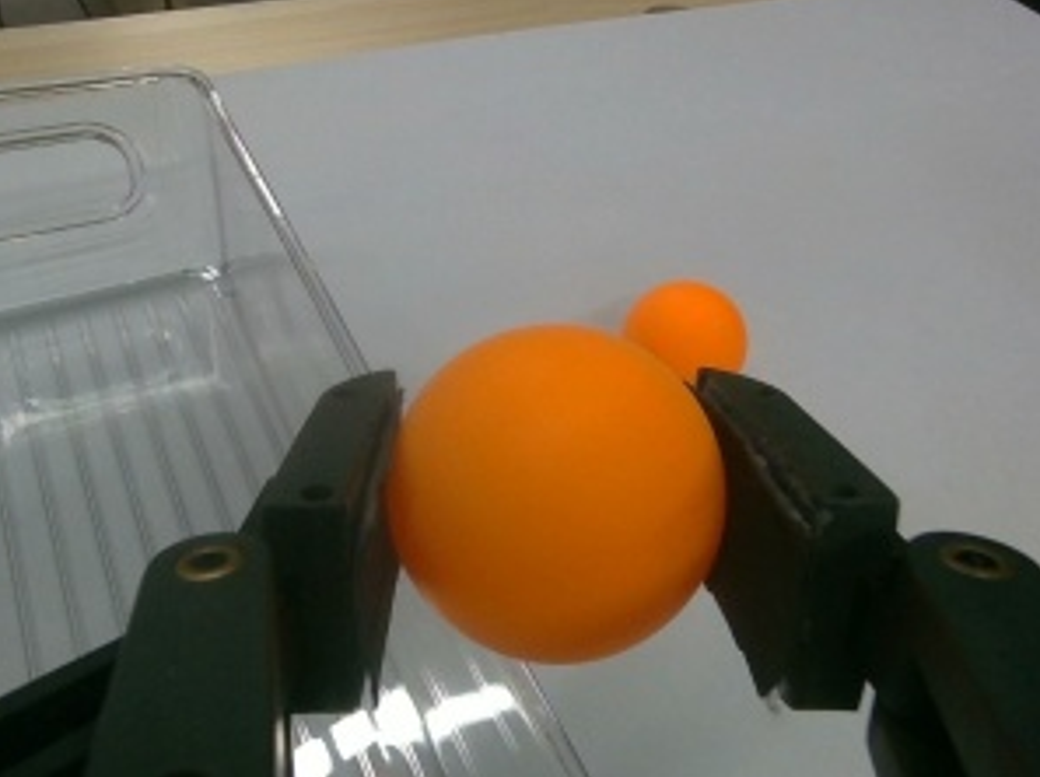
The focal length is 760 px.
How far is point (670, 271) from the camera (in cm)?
29.7
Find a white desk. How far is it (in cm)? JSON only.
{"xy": [866, 194], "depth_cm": 35.3}
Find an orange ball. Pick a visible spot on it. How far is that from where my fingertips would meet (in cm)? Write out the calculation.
Where the fingertips would meet: at (537, 435), depth ≈ 11.4 cm
Orange ball: at (555, 491), depth ≈ 6.9 cm
Ahead = object depth − fingertip depth = 6.9 − 11.4 = -4.5 cm
Right of the fingertips ≈ -0.2 cm
Down from the fingertips ≈ 0.2 cm
Straight-line distance = √(ahead² + right² + down²) = √((-4.5)² + (-0.2)² + 0.2²) = 4.5 cm
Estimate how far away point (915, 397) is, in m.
0.274
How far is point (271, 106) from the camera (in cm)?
32.4
